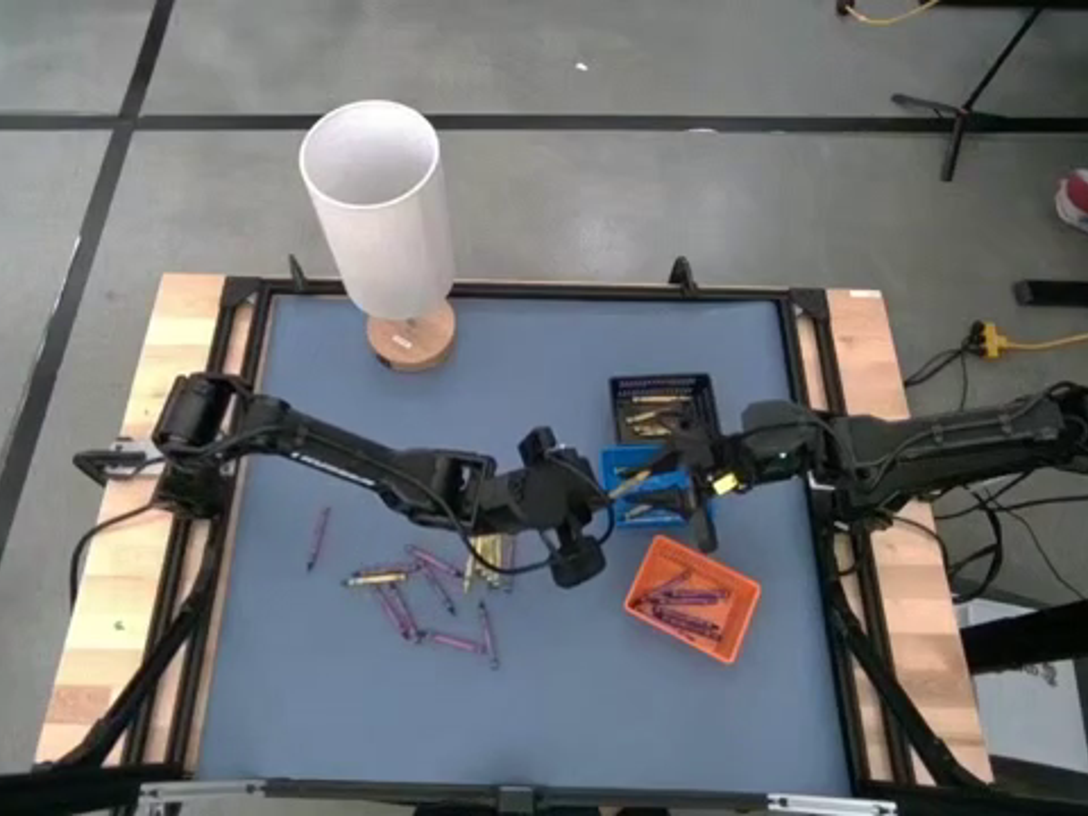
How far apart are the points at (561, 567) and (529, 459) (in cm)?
13.6
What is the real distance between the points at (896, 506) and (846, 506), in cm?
5.7
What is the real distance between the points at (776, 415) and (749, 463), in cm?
8.5
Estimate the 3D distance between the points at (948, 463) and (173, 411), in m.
0.853
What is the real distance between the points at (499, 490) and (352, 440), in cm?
15.5
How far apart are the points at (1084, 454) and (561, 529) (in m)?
0.533
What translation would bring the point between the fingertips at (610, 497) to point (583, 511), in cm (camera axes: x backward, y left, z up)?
6.2, 4.0, -0.8
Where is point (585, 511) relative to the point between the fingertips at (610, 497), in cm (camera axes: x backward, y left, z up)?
6.5, 3.8, -0.8
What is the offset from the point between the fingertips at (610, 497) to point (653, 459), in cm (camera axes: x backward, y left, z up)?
3.6, -4.6, 5.1
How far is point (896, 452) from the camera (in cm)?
76.4
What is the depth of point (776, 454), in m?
0.745
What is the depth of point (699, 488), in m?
0.829
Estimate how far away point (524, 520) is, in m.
0.708
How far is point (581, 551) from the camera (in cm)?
80.0
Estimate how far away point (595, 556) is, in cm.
79.9
